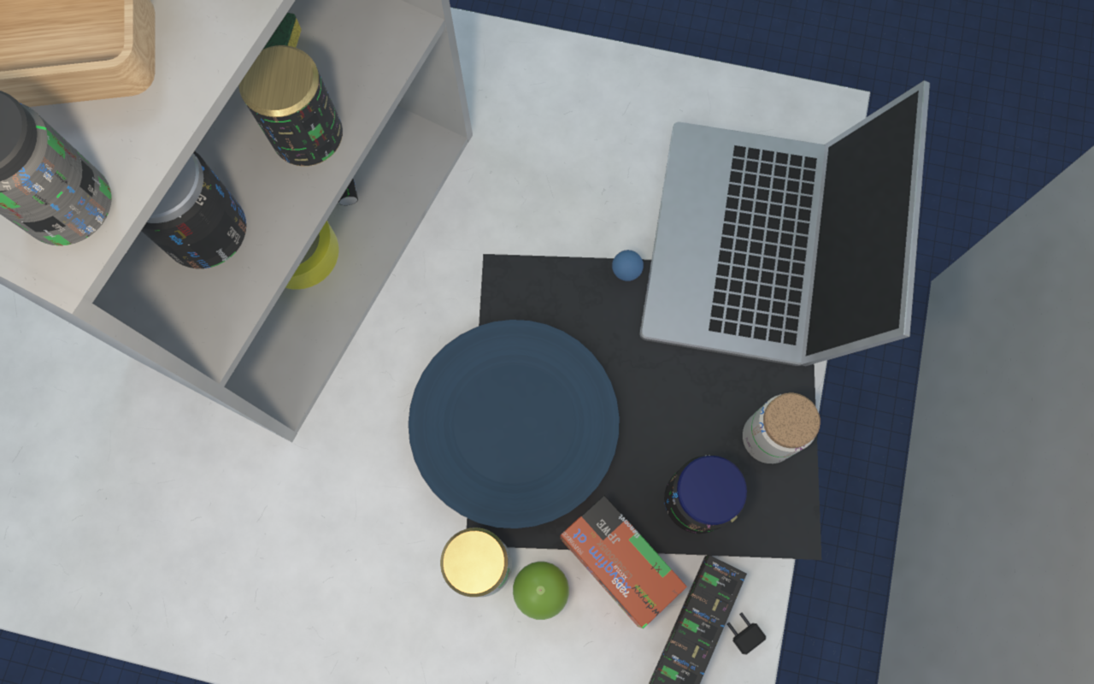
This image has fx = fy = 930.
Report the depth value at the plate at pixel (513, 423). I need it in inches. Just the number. 45
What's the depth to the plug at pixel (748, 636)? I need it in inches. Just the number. 42
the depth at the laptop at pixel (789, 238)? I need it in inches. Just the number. 48
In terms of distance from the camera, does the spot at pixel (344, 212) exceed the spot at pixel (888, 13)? no
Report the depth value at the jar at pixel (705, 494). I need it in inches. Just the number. 40
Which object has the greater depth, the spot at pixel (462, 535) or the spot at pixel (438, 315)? spot at pixel (438, 315)
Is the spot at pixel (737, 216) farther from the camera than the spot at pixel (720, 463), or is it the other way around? spot at pixel (737, 216)
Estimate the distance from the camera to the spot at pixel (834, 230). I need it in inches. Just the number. 46
